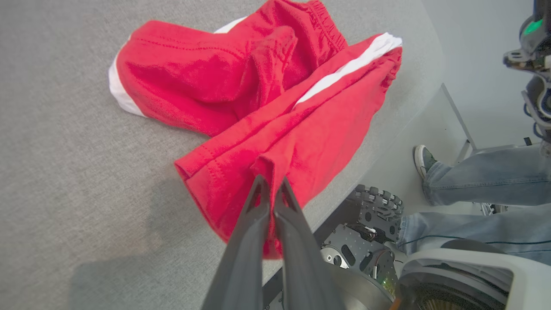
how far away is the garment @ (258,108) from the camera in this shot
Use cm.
18.1 cm
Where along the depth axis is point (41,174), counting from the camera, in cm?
12.8 cm
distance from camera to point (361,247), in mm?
582 mm
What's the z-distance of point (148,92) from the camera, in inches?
5.9 in
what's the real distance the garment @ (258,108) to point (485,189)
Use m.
0.904 m
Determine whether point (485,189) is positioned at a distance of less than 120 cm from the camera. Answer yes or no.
yes
